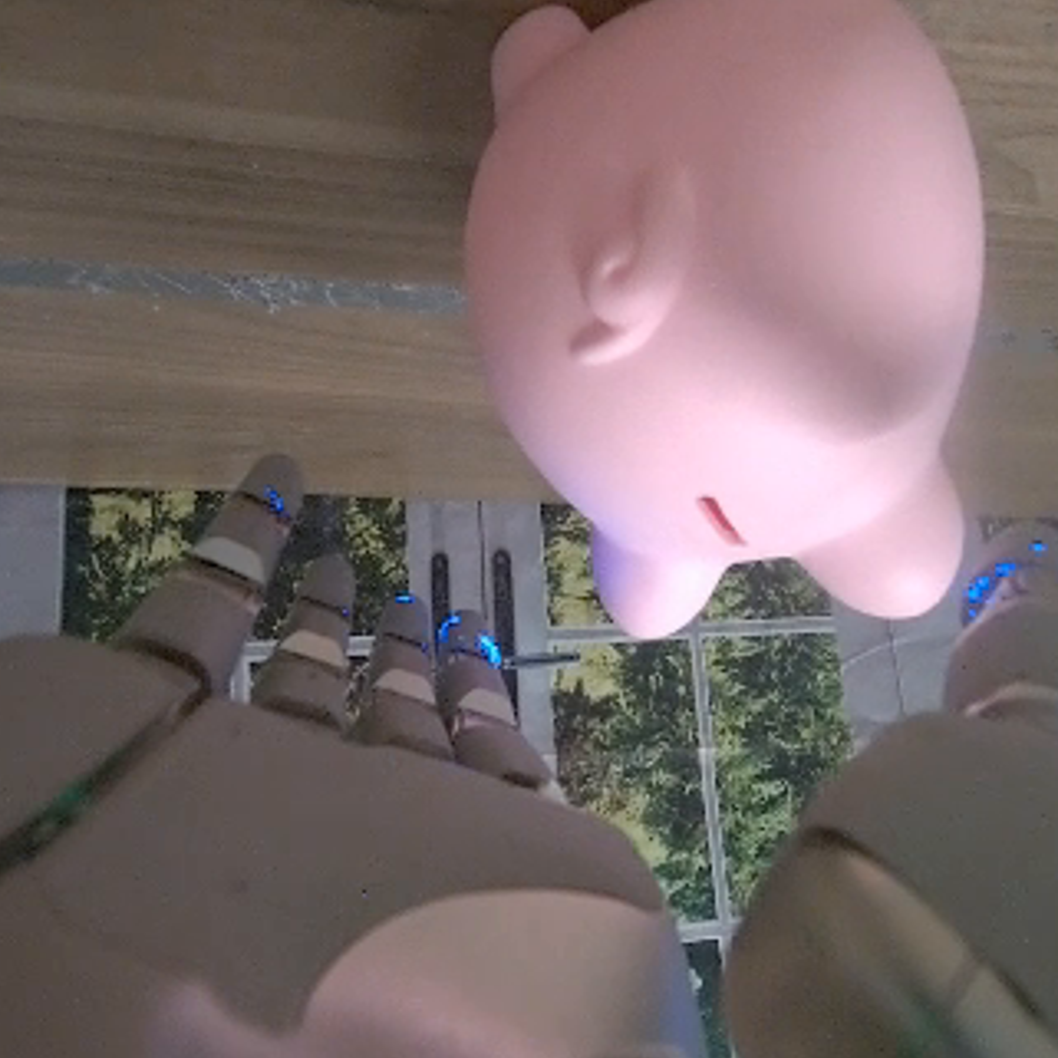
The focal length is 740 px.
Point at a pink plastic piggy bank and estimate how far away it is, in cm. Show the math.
Pixel: (743, 271)
Edges: (478, 336), (984, 246)
Apparent span = √((984 - 478)² + (336 - 246)²) = 514 px
Physical span ≈ 9.8 cm
Depth = focal length · physical span / apparent span = 740 · 9.8 / 514 = 14.1 cm
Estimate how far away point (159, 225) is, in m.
0.24
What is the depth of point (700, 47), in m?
0.13
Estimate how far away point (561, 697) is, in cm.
53.4
